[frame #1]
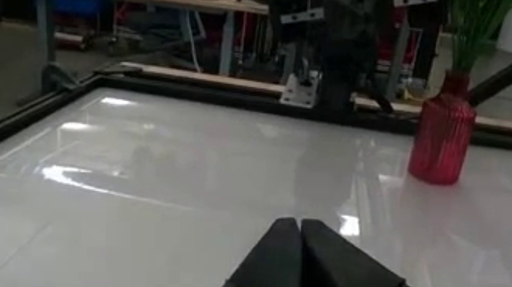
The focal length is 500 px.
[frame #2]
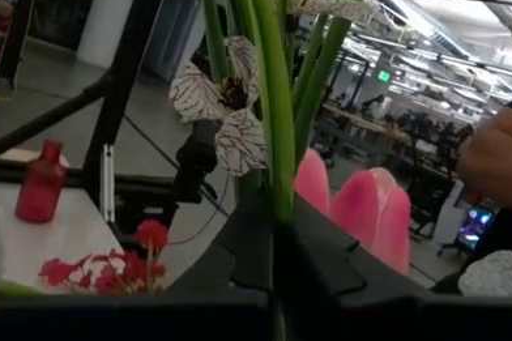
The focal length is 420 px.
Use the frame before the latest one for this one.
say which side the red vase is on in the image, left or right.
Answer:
Right
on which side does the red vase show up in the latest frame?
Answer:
Left
